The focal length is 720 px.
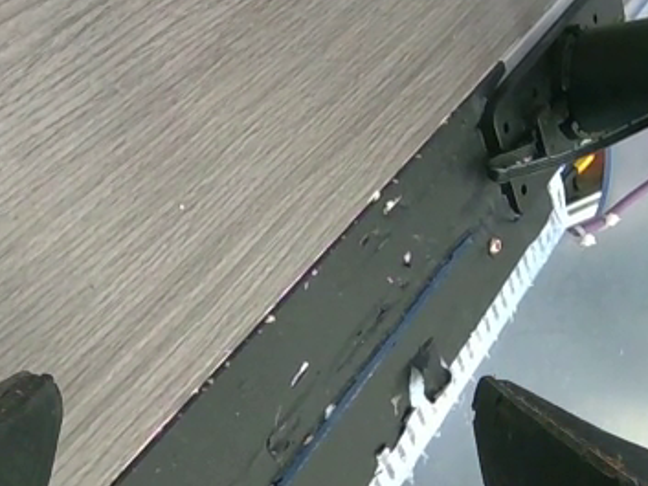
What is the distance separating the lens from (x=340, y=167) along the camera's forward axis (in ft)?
1.029

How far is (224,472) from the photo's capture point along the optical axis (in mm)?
267

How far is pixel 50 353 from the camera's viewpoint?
0.213 metres

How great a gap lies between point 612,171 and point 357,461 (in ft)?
1.089

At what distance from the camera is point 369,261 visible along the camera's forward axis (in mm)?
331

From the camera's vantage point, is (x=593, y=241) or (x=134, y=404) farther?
(x=593, y=241)

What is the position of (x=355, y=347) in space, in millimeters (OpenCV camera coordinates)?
(14, 47, 324)

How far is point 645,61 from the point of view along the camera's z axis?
41.0 centimetres

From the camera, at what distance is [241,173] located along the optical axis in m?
0.271

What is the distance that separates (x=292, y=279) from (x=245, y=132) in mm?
62

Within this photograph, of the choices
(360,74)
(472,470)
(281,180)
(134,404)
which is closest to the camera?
(134,404)

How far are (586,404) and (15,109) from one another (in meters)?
0.453

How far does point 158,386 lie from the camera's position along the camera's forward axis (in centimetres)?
24.3

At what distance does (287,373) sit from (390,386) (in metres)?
0.070

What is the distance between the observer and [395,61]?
0.343 meters

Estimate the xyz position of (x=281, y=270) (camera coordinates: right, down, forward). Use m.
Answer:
(-0.017, 0.011, 0.288)

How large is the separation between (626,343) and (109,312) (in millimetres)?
474

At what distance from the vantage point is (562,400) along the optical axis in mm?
493

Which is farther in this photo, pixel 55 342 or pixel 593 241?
pixel 593 241

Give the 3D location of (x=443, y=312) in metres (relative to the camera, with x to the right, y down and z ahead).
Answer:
(0.061, 0.037, 0.376)

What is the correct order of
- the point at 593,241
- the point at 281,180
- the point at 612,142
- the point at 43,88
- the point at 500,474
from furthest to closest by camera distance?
the point at 593,241 → the point at 612,142 → the point at 281,180 → the point at 43,88 → the point at 500,474

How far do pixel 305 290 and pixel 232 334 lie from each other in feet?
0.140
